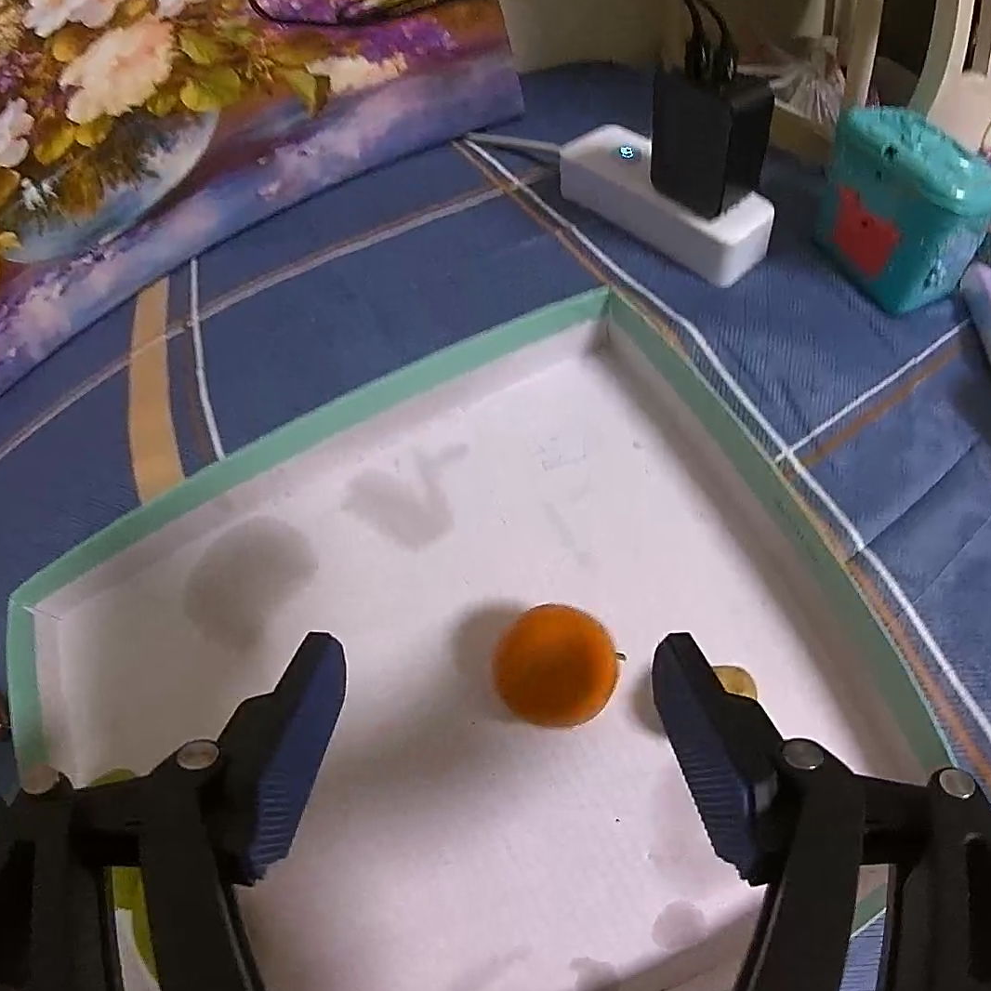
Q1. Rotating the picture 90 degrees counterclockwise, which would sit farther left, the white power strip or the orange fruit at 556,664?
A1. the white power strip

Q2. With a gradient filter shading the upper part of the frame, which of the orange fruit at 556,664 or the white power strip receives heavier shading?
A2. the white power strip

